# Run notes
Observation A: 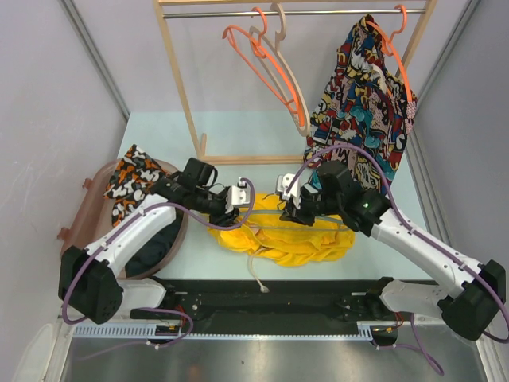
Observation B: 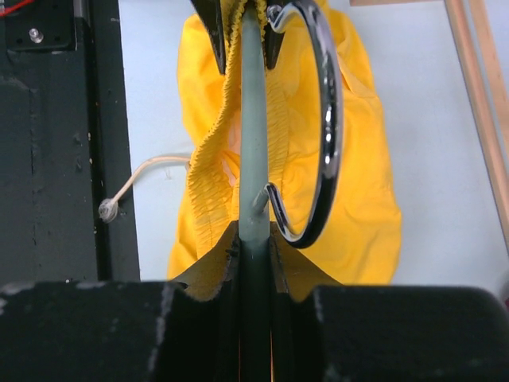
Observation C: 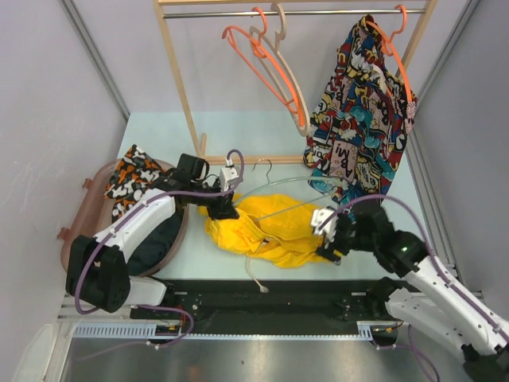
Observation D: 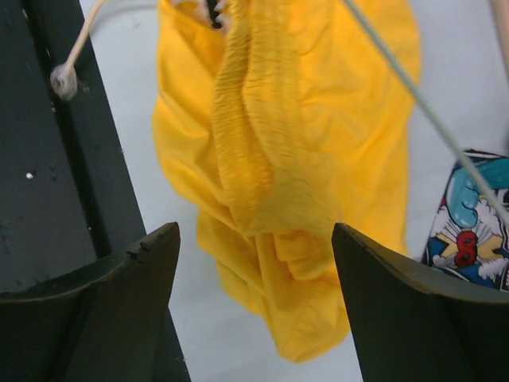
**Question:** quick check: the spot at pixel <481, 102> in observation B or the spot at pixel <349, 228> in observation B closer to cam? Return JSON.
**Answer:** {"estimate": "spot at pixel <349, 228> in observation B"}

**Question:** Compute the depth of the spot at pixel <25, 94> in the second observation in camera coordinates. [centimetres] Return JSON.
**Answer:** {"estimate_cm": 34.1}

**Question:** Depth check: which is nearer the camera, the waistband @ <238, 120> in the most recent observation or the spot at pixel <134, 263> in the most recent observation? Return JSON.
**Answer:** {"estimate": "spot at pixel <134, 263> in the most recent observation"}

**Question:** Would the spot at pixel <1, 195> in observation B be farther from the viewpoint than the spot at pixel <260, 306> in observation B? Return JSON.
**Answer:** {"estimate": true}

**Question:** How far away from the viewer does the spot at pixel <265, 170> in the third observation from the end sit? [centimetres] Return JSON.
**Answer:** {"estimate_cm": 12.8}

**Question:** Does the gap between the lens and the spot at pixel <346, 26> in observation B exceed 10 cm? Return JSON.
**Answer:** {"estimate": true}

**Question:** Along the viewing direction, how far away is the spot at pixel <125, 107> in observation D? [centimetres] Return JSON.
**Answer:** {"estimate_cm": 26.7}

